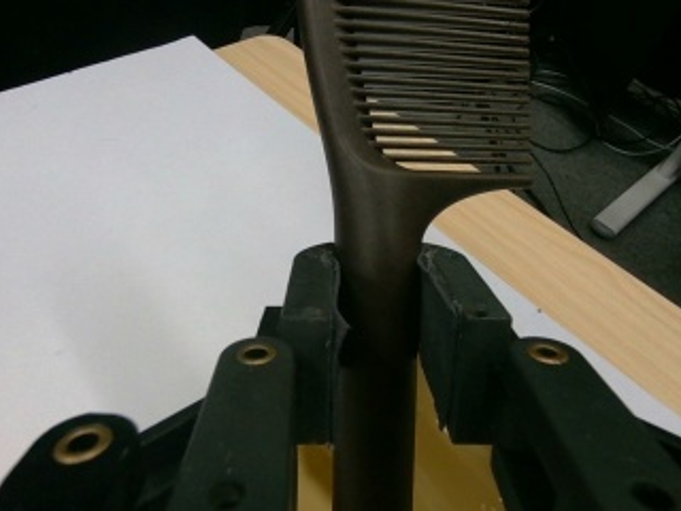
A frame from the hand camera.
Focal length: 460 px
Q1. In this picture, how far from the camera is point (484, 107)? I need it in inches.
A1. It's about 3.3 inches away.

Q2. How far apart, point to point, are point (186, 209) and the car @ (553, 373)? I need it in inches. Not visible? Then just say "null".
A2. null

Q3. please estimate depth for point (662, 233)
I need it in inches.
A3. That's 49.0 inches.

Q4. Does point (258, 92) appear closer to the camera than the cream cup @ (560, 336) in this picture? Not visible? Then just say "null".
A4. null

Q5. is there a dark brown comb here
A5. Yes.

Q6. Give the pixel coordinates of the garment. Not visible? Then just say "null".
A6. null

